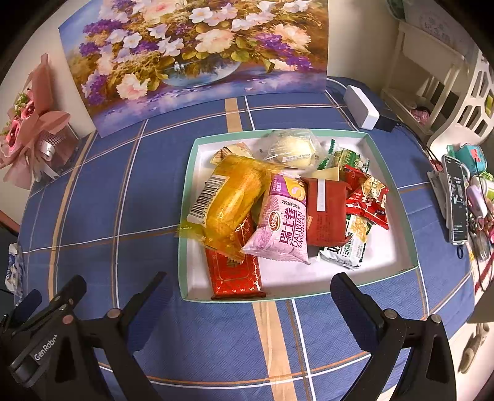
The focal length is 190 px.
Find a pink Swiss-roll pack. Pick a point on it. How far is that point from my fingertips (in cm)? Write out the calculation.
Where the fingertips would meet: at (251, 269), depth ≈ 12.9 cm
Pink Swiss-roll pack: at (286, 224), depth ≈ 17.0 cm
Ahead = object depth - fingertip depth = 17.0 - 12.9 = 4.1 cm
Right of the fingertips ≈ 3.2 cm
Down from the fingertips ≈ -3.0 cm
Total distance = √(ahead² + right² + down²) = √(4.1² + 3.2² + (-3.0)²) = 6.0 cm
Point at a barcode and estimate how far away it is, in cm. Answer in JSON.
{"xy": [208, 201], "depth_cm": 16.3}
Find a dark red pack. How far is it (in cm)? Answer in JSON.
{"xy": [327, 211], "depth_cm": 17.9}
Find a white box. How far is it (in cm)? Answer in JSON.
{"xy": [361, 106], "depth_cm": 28.2}
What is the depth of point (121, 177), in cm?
29.5
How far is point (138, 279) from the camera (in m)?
0.217
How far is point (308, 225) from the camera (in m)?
0.182
